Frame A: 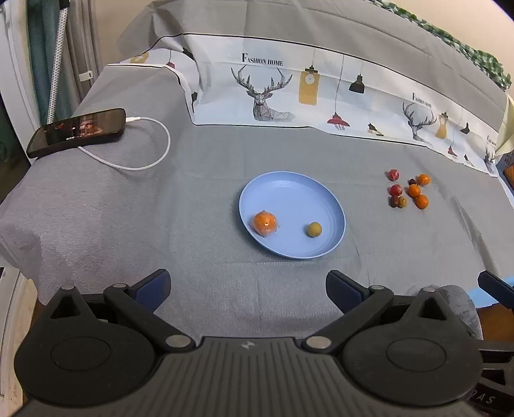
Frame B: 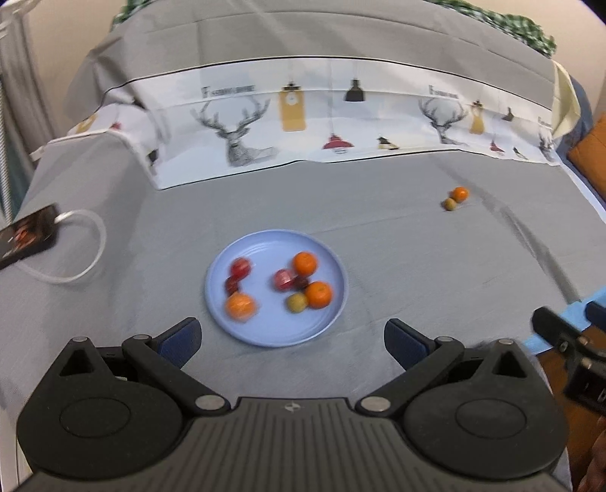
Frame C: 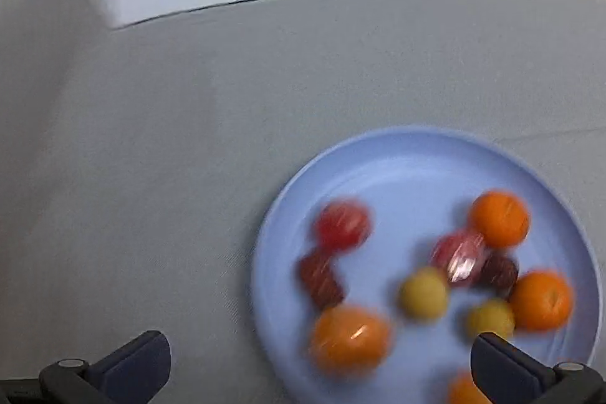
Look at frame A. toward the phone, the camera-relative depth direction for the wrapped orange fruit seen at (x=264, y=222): closer
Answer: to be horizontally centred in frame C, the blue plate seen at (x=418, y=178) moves left.
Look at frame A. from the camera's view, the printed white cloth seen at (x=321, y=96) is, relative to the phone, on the right.
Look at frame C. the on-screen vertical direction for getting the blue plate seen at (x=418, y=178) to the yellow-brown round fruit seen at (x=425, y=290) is down
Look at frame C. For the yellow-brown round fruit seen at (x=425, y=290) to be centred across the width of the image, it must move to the left.
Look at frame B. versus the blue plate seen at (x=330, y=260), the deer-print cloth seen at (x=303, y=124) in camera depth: farther
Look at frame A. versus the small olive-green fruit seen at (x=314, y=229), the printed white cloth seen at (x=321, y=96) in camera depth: farther
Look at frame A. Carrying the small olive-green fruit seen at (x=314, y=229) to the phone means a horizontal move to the left in the frame.
